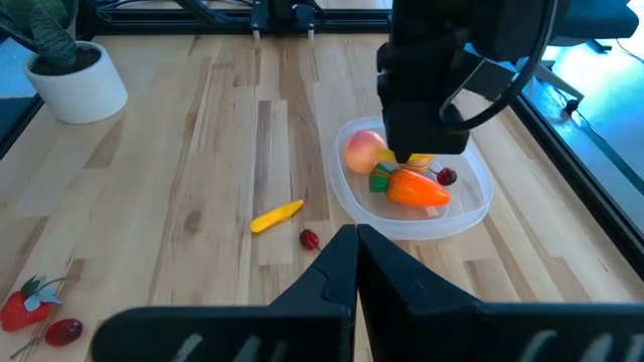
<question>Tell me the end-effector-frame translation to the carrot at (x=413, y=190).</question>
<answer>right 8.4cm, down 8.0cm, forward 24.2cm</answer>
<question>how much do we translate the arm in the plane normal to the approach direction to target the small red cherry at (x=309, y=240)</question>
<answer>left 2.9cm, down 11.8cm</answer>
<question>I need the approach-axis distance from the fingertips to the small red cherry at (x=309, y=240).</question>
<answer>approximately 19.8cm</answer>
